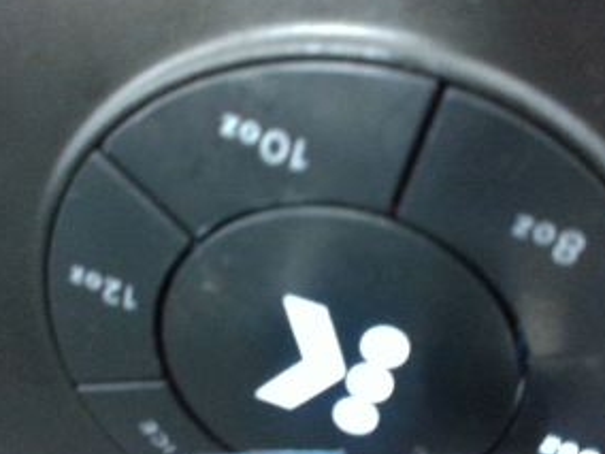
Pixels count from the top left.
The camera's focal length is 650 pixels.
- The spot at pixel [273, 54] is how far from the camera? [centimeters]
= 5.5
- Quick one: depth of the spot at pixel [64, 203]? [centimeters]
= 6.7
- Need depth of the spot at pixel [139, 239] from the camera. [centimeters]
= 6.7
- How far away from the viewer does the spot at pixel [450, 335] sit? [centimeters]
= 6.4
- In the actual world, the spot at pixel [450, 335] is how far from the spot at pixel [273, 54]? [centimeters]
= 3.2
- How far off is the spot at pixel [412, 452] from whoever took this picture? [centimeters]
= 7.3
- Tell me if the spot at pixel [109, 273] is beyond 3.1 cm from the camera.
= yes
- What depth does the camera see the spot at pixel [267, 190] at? [centimeters]
= 6.1
